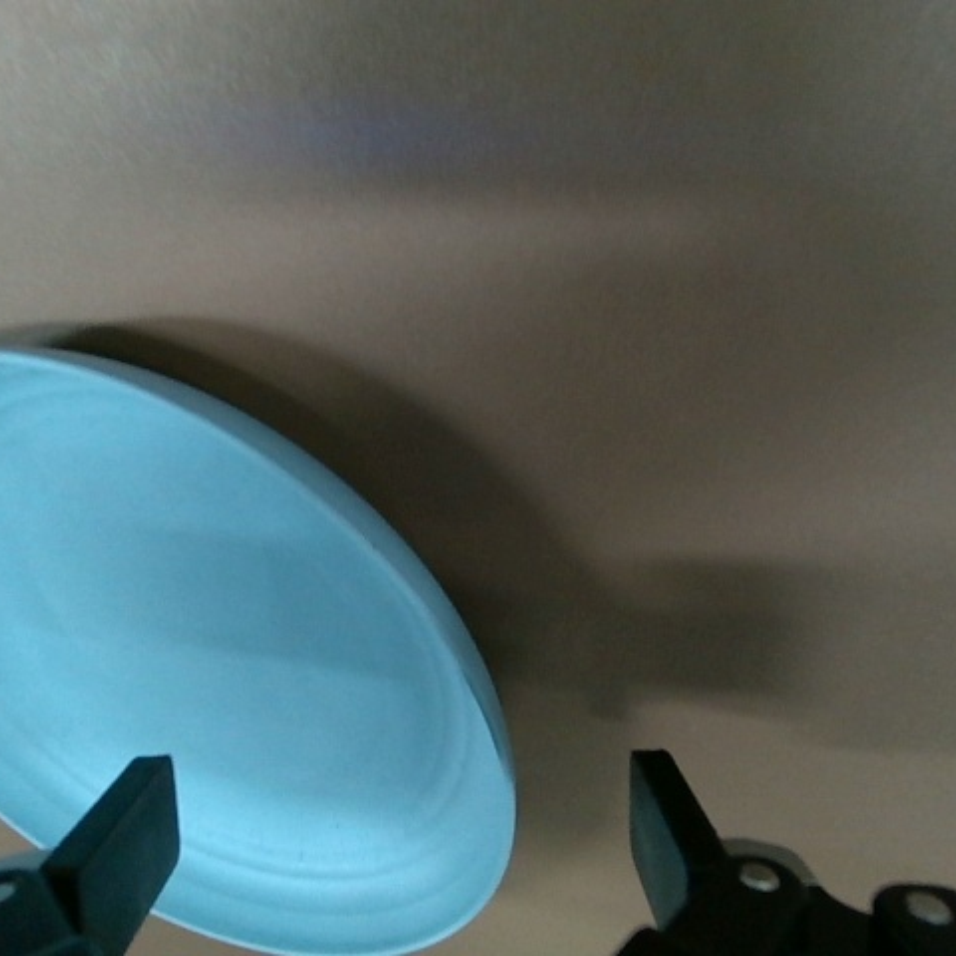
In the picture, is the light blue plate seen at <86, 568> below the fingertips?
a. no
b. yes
a
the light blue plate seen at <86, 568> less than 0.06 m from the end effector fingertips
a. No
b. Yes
a
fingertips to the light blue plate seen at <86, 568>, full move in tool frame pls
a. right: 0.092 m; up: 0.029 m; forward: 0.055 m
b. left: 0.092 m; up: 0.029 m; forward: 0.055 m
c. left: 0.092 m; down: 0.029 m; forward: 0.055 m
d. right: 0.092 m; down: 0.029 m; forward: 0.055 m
b
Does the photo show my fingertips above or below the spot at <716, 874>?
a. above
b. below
a
